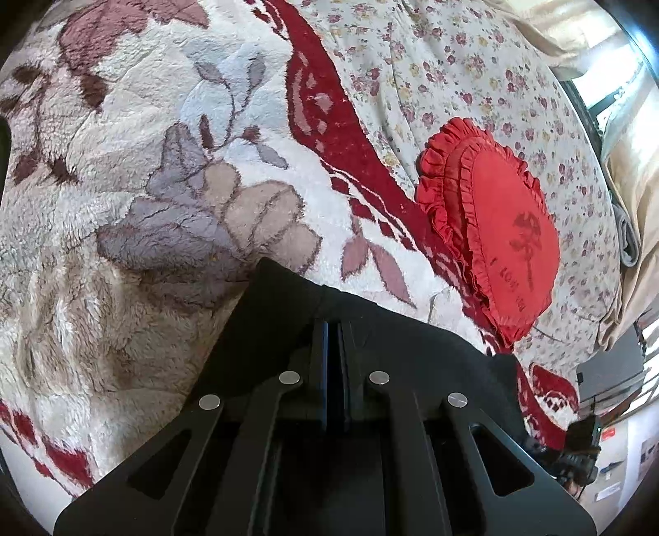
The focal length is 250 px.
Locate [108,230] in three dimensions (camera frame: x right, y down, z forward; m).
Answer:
(-0.108, -0.020, 0.091)

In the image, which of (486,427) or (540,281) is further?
(540,281)

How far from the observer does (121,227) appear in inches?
3.77

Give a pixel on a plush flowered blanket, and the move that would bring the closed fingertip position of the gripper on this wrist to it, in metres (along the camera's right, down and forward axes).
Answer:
(144, 185), offset (-0.099, -0.081, -0.023)

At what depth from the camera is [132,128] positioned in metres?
0.087

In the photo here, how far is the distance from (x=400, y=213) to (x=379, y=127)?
0.637 feet

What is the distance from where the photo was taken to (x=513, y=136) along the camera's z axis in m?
0.384

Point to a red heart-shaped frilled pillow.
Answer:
(506, 230)

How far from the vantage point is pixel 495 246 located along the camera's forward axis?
0.304m

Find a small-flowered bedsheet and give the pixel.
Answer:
(433, 62)

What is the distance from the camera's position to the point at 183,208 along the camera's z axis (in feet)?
0.399

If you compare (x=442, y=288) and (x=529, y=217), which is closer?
(x=442, y=288)

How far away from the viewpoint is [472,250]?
0.308 metres

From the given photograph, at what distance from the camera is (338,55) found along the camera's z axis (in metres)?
0.325

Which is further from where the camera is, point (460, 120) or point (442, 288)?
point (460, 120)

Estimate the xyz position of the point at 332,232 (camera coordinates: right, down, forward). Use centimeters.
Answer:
(0.5, -2.7, 17.8)

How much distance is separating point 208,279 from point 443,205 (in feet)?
1.106

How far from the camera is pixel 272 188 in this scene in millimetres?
166

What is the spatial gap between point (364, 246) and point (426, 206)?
213 millimetres

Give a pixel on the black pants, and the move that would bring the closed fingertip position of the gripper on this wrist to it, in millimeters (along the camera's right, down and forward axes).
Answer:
(288, 313), offset (-17, -15, -14)

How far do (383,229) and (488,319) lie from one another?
0.213 m
